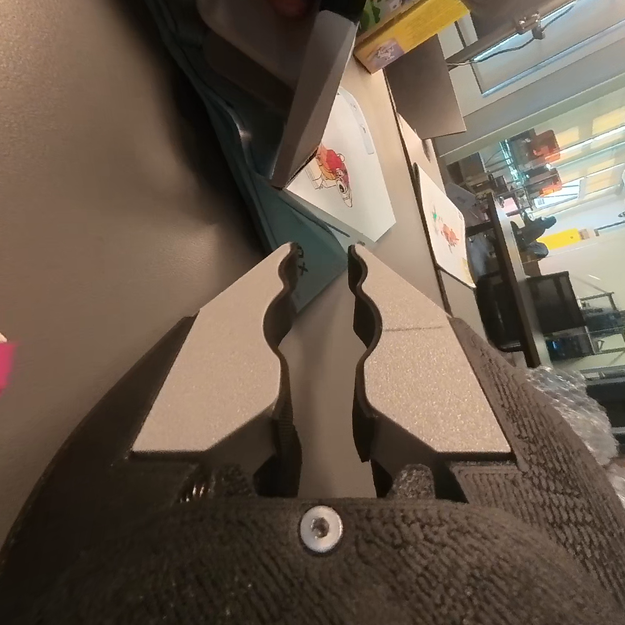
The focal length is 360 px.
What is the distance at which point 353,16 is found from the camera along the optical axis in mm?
118

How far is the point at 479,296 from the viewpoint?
2.72m

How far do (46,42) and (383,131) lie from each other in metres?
0.31

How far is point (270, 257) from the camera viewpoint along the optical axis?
0.396 ft

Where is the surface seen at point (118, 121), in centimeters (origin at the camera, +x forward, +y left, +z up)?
(11.4, 6.3, 6.3)

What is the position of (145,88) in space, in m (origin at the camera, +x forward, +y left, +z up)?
(0.125, 0.060, 0.082)

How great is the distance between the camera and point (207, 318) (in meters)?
0.10

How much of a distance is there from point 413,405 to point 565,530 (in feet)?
0.09

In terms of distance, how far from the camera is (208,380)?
0.08 m

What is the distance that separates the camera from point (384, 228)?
264mm

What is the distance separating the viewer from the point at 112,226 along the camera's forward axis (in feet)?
0.35

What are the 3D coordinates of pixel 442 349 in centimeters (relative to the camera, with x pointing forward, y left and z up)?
(8.5, -3.1, -0.8)

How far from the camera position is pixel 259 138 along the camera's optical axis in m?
0.15

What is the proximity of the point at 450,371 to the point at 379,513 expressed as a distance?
3.7 cm

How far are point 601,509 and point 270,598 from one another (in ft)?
0.17

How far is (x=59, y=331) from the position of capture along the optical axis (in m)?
0.09
